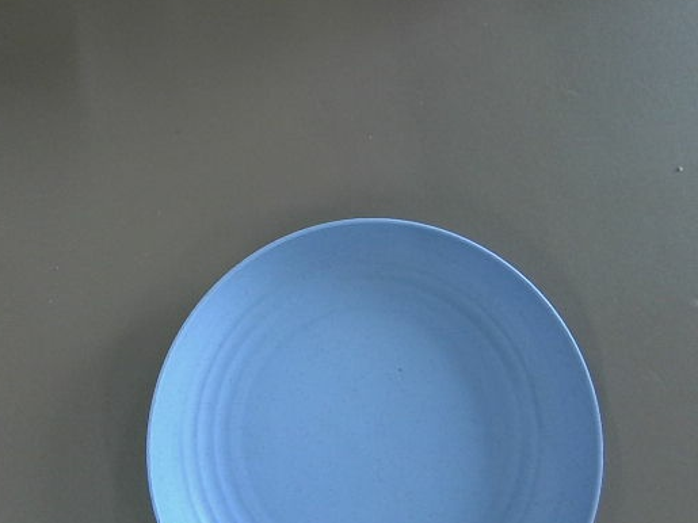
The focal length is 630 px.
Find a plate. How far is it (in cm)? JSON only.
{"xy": [374, 396], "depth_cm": 33.5}
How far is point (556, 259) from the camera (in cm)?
34.7
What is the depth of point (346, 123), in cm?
35.5
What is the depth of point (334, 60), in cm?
35.8
